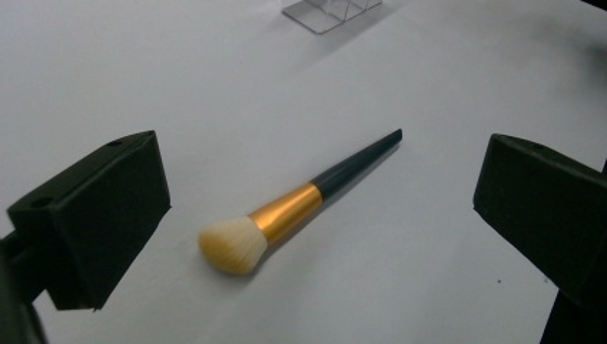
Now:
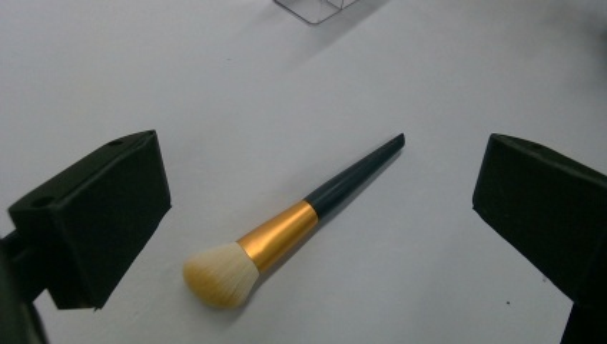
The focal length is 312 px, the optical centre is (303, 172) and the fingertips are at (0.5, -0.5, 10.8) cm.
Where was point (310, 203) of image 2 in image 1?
[315, 185]
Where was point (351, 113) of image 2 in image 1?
[352, 111]
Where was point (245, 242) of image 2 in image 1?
[255, 217]
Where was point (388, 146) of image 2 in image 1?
[387, 140]
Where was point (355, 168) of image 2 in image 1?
[356, 157]
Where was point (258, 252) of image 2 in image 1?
[267, 225]
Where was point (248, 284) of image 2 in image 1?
[257, 252]
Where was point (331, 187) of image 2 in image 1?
[334, 172]
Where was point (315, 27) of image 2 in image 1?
[320, 37]
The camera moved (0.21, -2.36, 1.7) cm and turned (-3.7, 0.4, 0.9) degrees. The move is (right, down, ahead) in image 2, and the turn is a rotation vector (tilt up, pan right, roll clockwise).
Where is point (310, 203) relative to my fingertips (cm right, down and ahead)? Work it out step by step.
Same point in image 1: (315, 185)
Lens distortion: small
Corrected for the turn = (315, 185) rotated by (3.7, -0.4, -0.9) degrees = (313, 165)
Shift in y = 165 - 203 = -38 px
Pixels from centre = 165 - 172 = -7 px
Depth = (focal length × move down - pixels from centre × move ahead) / shift = (312 × (-2.36) - (-7) × 1.7) / (-38) = (-736.32 - (-11.9)) / (-38) = -724.42 / (-38) = 19.1 cm
Right of the camera = (x - centre x) × depth / focal length = (310 - 303) × 19.1 / 312 = 0.4 cm
Down from the camera = (y - centre y) × depth / focal length = (203 - 172) × 19.1 / 312 = 1.9 cm
From the fingertips = (right, down, depth) - fingertips = (0.4, 1.9, 19.1) - (0.5, -0.5, 10.8) = (-0.1, 2.4, 8.3) cm
Is that point where the fingertips would close? no
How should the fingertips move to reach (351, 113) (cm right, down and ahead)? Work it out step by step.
Same point in image 1: (352, 111)
Lens distortion: small
Corrected for the turn = (352, 111) rotated by (3.7, -0.4, -0.9) degrees = (349, 89)
Shift in y = 89 - 113 = -24 px
Pixels from centre = 89 - 172 = -83 px
Depth = (focal length × move down - pixels from centre × move ahead) / shift = (312 × (-2.36) - (-83) × 1.7) / (-24) = (-736.32 - (-141.1)) / (-24) = -595.22 / (-24) = 24.8 cm
Right of the camera = (x - centre x) × depth / focal length = (351 - 303) × 24.8 / 312 = 3.8 cm
Down from the camera = (y - centre y) × depth / focal length = (113 - 172) × 24.8 / 312 = -4.7 cm
From the fingertips = (right, down, depth) - fingertips = (3.8, -4.7, 24.8) - (0.5, -0.5, 10.8) = (3.3, -4.2, 14.0) cm
Is that point where the fingertips would close? no
